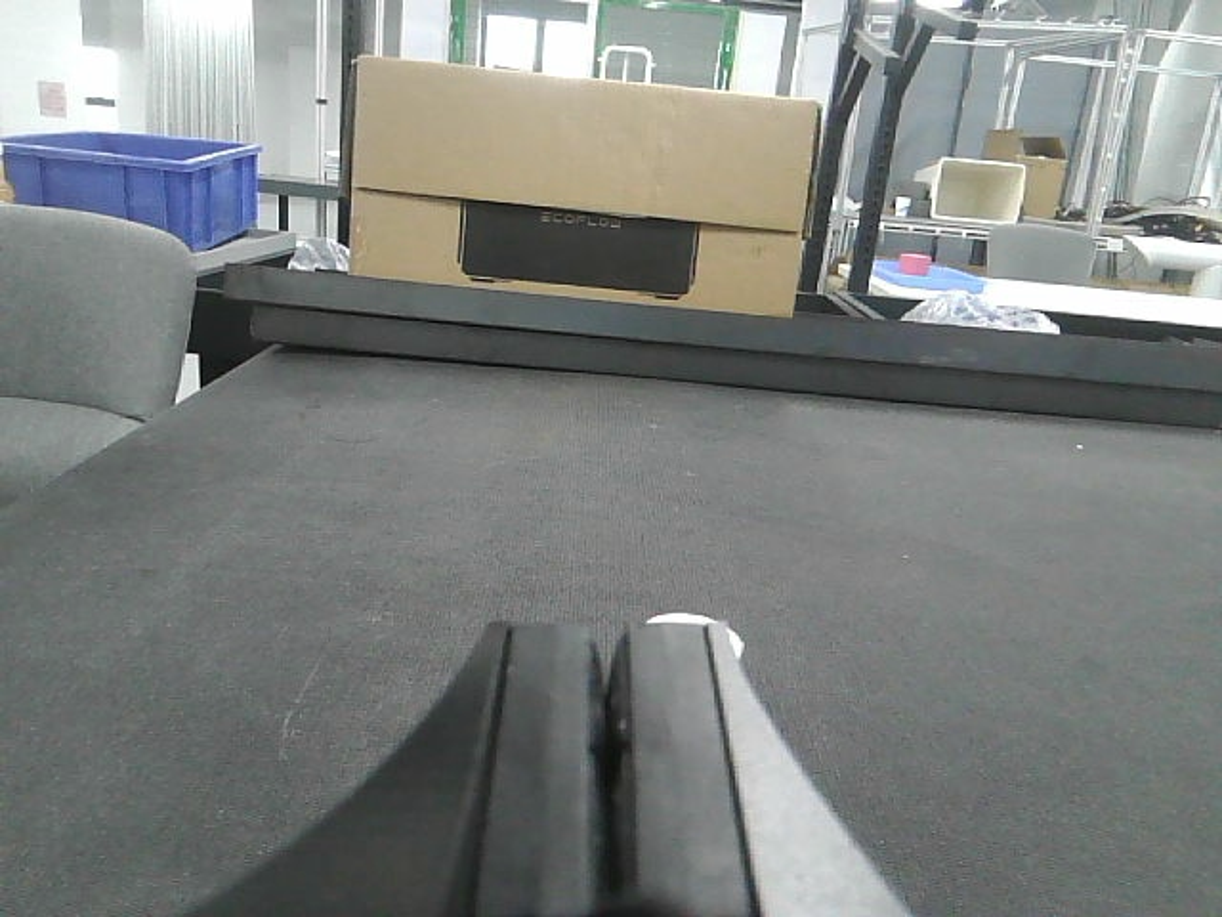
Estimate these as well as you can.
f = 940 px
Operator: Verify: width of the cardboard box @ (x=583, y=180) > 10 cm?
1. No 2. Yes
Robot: 2. Yes
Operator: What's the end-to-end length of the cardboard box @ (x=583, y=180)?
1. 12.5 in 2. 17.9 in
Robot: 2. 17.9 in
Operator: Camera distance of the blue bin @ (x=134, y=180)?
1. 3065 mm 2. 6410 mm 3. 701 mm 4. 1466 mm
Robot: 4. 1466 mm
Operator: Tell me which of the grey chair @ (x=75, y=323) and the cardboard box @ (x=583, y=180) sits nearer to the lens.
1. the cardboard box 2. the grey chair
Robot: 1. the cardboard box
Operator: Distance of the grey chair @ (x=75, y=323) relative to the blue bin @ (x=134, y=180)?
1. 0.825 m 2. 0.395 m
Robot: 2. 0.395 m
